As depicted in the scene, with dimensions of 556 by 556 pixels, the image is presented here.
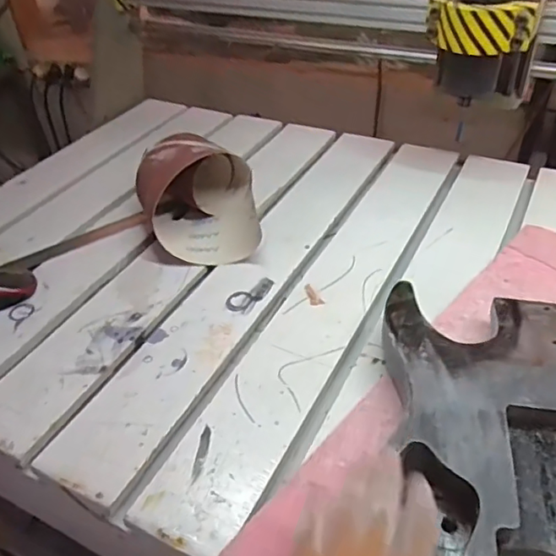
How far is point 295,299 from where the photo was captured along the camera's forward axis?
0.614 meters

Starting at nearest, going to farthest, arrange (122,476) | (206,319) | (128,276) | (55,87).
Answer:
(122,476) → (206,319) → (128,276) → (55,87)

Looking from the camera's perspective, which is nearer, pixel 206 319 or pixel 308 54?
pixel 206 319

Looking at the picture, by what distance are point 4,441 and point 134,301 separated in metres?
0.199

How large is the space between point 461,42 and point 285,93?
647 millimetres

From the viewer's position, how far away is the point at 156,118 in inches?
38.46

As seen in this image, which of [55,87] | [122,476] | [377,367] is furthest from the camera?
[55,87]

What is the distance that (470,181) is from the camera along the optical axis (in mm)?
788

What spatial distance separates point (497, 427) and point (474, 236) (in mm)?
331

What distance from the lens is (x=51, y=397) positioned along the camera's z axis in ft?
1.720

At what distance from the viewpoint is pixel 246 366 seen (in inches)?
21.44

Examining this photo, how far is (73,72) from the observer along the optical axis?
48.79 inches

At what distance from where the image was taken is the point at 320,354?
553 millimetres

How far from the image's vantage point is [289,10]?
3.980ft

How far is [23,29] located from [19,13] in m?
0.032

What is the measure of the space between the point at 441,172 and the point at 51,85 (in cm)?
97.9

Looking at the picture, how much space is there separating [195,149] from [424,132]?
51.8 cm

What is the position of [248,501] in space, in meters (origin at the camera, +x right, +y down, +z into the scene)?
(-0.023, 0.178, 0.438)

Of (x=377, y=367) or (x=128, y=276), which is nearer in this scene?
(x=377, y=367)

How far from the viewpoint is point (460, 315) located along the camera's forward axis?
568mm

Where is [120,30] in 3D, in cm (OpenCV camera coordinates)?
(-28.0, -43.9, 97.4)

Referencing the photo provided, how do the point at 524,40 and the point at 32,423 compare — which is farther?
the point at 524,40

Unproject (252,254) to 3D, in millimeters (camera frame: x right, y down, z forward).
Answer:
(-31, -28, 669)
